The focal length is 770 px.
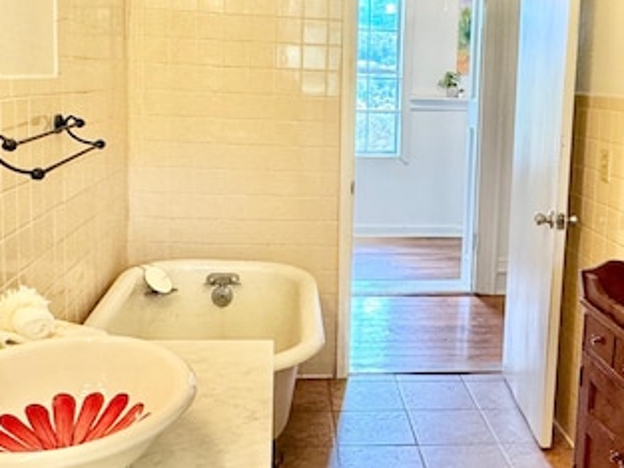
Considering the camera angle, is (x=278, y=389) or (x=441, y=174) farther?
(x=441, y=174)

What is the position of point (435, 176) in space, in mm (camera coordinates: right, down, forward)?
(1106, -517, 6800)

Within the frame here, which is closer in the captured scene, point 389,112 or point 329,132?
point 329,132

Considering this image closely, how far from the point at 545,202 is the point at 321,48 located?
4.13 ft

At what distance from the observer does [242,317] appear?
11.5ft

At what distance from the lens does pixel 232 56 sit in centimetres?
349

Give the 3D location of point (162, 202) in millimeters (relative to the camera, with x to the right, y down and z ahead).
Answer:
(-676, -151, 3618)

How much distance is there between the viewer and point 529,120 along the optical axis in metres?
3.20

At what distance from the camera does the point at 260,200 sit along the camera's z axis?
3.62m

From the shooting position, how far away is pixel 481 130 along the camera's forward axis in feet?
16.0

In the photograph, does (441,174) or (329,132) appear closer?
(329,132)

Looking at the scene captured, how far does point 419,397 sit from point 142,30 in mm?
2053

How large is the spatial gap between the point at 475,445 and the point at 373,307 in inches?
72.2

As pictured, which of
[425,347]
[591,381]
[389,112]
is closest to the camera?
[591,381]

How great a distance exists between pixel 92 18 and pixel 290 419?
1763 millimetres

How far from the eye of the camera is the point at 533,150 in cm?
314

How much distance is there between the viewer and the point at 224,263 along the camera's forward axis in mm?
3502

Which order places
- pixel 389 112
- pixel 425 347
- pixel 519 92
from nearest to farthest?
pixel 519 92 < pixel 425 347 < pixel 389 112

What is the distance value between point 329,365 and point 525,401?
0.95m

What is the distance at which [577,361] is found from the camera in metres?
2.97

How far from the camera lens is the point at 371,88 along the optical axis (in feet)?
22.0

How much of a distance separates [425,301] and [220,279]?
1902 millimetres

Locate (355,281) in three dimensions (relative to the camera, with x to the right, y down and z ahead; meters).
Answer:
(0.32, 0.33, 5.45)
